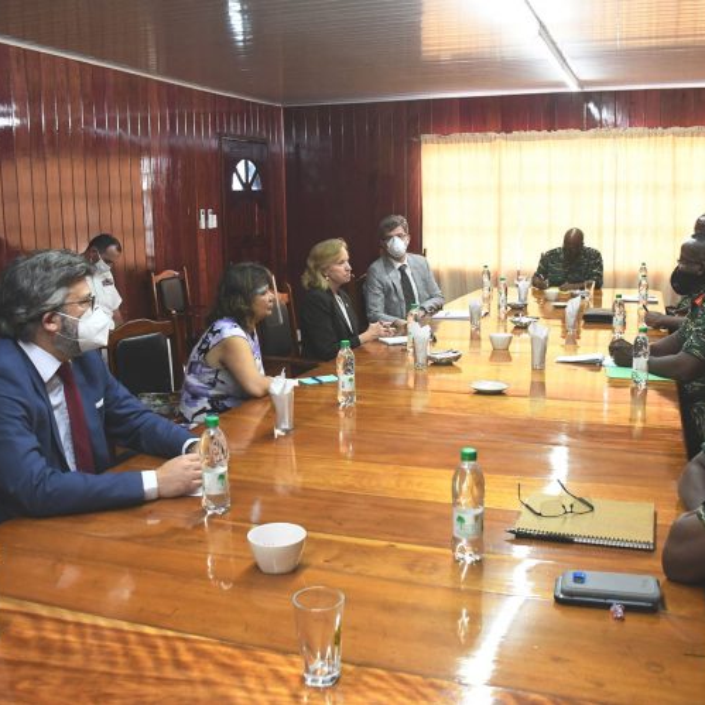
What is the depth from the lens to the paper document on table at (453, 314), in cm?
515.6
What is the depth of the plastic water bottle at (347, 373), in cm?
278.3
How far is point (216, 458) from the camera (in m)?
1.80
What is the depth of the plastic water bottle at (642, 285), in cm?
610.9
